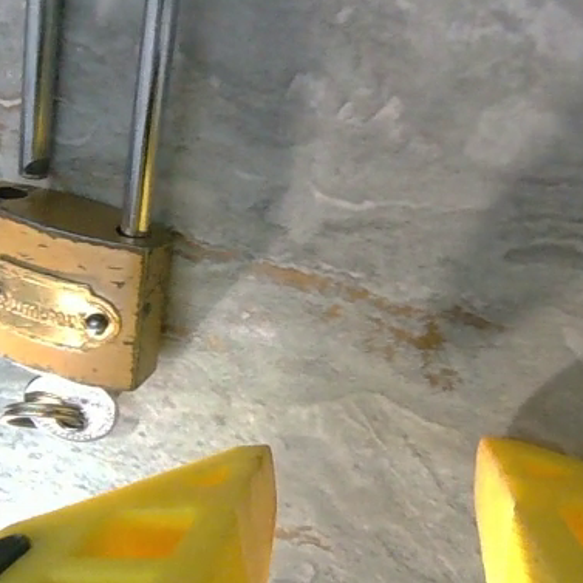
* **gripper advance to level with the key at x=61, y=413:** 18 millimeters
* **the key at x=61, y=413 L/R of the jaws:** left
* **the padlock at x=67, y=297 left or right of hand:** left
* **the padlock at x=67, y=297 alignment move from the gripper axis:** 46 millimeters to the left / 27 millimeters up
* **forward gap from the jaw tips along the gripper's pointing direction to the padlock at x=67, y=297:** 7 millimeters
